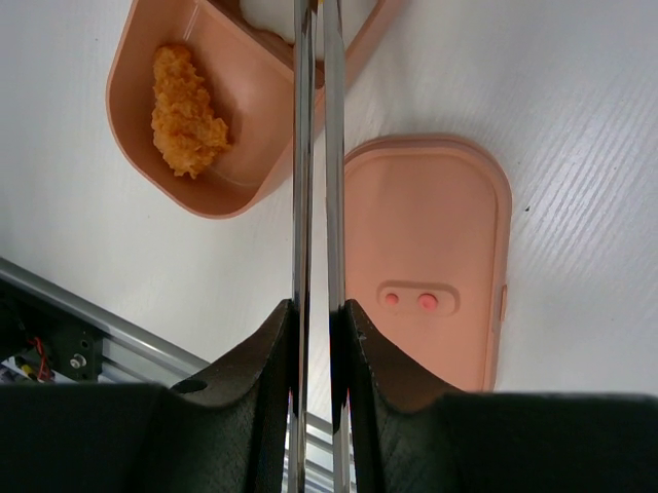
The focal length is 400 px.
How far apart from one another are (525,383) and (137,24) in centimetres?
30.4

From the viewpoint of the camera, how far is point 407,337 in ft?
0.841

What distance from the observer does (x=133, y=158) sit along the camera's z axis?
0.225m

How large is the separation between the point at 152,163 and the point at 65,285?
0.192 m

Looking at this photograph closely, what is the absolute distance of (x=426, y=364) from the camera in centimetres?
26.0

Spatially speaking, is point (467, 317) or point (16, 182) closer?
point (467, 317)

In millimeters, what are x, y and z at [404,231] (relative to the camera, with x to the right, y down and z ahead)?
(43, -11, 230)

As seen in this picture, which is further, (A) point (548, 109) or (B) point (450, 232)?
(B) point (450, 232)

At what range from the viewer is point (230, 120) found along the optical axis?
0.238m

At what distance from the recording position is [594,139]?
192 millimetres

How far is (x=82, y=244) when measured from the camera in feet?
1.063

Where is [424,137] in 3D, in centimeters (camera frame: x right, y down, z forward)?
(5.1, -6.0, 21.4)

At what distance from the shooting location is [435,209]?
0.220 metres

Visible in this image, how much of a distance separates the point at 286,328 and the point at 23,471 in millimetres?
82

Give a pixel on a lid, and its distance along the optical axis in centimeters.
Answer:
(428, 258), 23.2 centimeters

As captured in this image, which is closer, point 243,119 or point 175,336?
point 243,119

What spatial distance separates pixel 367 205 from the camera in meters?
0.232

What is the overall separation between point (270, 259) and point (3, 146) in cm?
23.3
